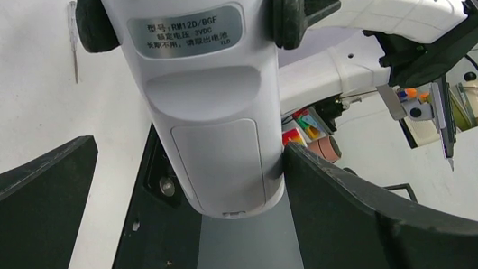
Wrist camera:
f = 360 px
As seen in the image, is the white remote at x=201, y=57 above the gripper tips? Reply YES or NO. YES.
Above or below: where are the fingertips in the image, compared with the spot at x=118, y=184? Above.
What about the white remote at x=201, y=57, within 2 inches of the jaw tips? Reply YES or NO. NO.
